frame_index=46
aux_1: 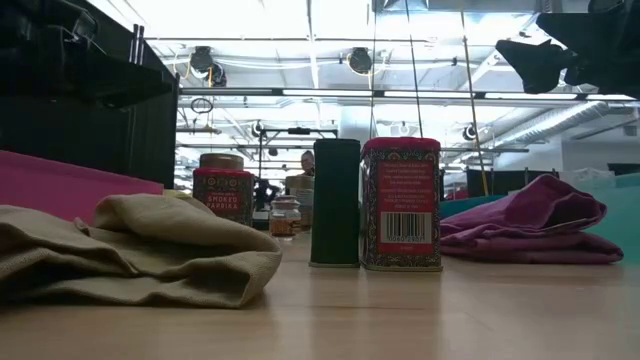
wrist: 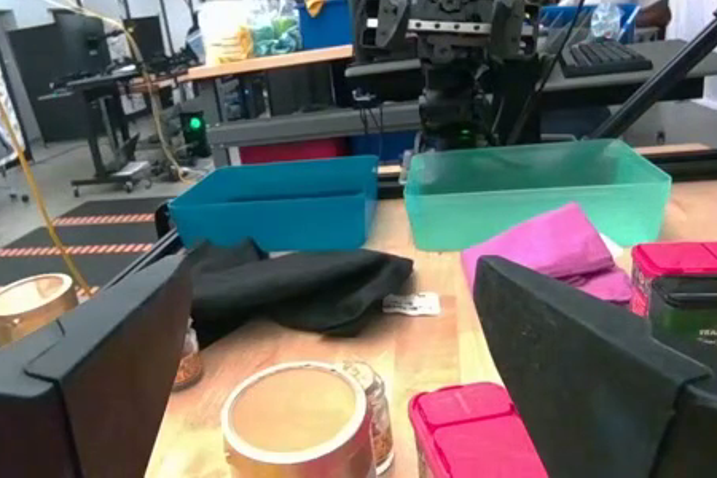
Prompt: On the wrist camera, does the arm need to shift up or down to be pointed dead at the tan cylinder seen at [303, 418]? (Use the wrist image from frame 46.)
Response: Shift down, then it points at the tan cylinder seen at [303, 418].

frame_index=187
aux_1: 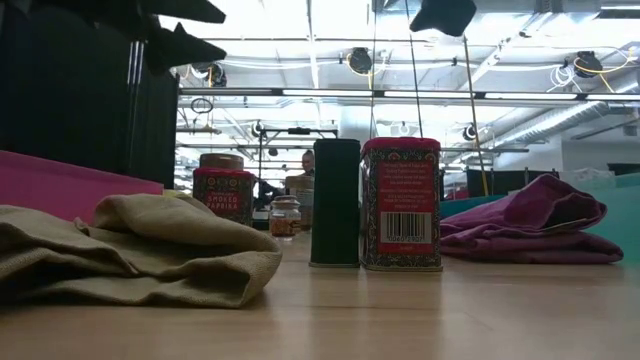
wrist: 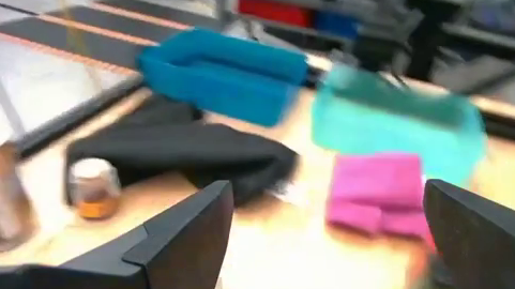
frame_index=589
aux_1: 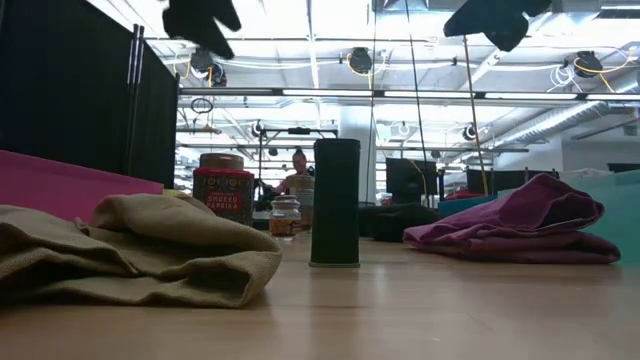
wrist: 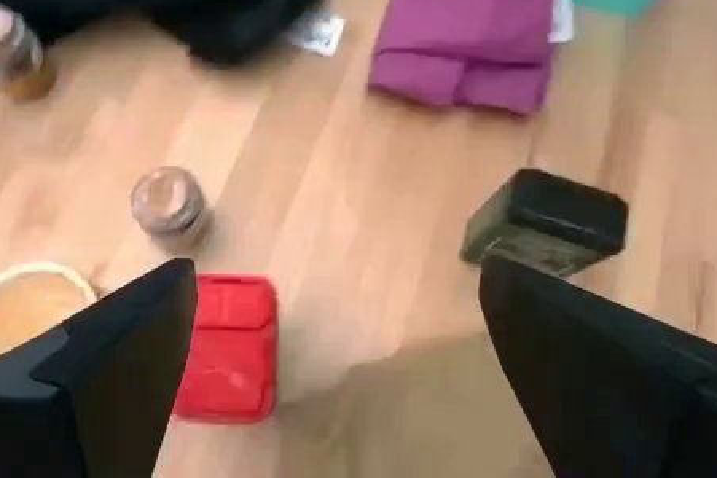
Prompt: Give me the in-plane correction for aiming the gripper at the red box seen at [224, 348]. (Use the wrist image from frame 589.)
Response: It needs 1.5 inches to the left and 3.5 inches down.

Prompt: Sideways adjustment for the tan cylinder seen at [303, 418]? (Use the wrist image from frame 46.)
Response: Approximately 0.1 inches to the left.

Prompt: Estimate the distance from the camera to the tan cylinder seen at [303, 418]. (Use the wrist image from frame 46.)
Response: It's about 7.9 inches away.

